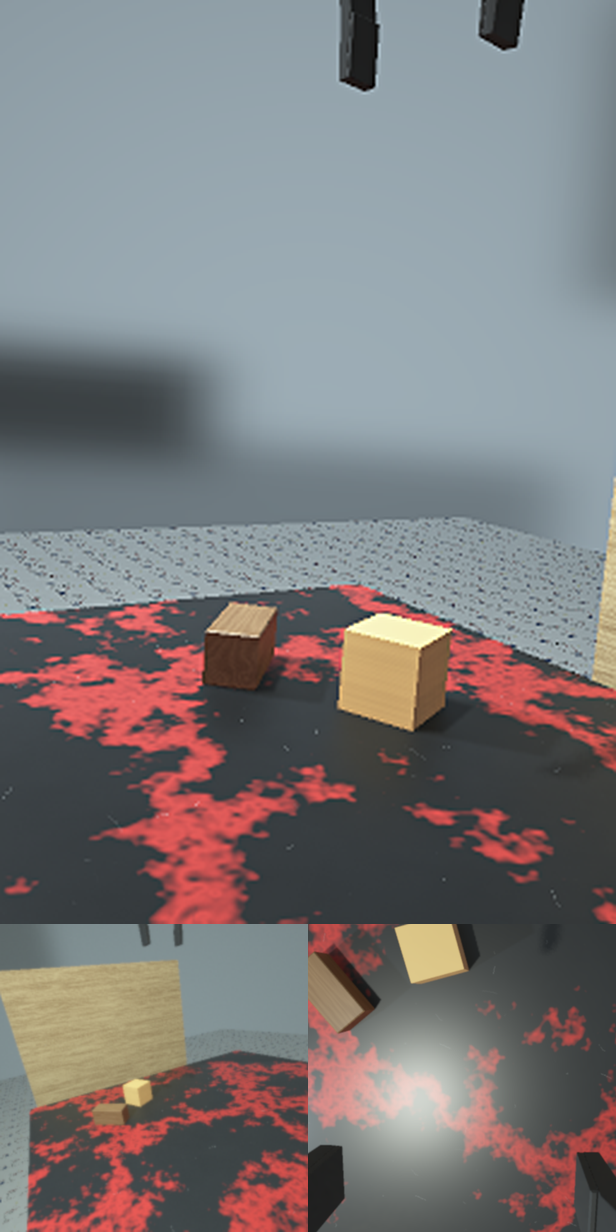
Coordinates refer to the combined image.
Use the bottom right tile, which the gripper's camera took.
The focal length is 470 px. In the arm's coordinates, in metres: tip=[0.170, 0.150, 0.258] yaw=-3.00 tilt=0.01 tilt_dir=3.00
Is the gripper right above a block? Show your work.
Block: at (431, 949)
Going straight down, the gripper lands at: (496, 1046)
Gap right in the picture ≈ -0.051 m
Gap up in the picture ≈ 0.081 m
Picture right, in the arm's axes = (cos(yaw), sin(yaw)) = (cos(-3.00), sin(-3.00)) = (-0.990, -0.141)
Picture up, in the arm's axes = (-sin(yaw), cos(yaw)) = (0.141, -0.990)
Move = gap right · picture right + gap up · picture up = -0.051 · (-0.990, -0.141) + 0.081 · (0.141, -0.990) = (0.062, -0.073) m
Target = tip + move = (0.170, 0.150) + (0.062, -0.073) = (0.232, 0.077) m
Length of the move = √(0.062² + (-0.073)²) = 0.096 m
Lined up (within 0.02 m)? 0.096 ≥ 0.02, so no
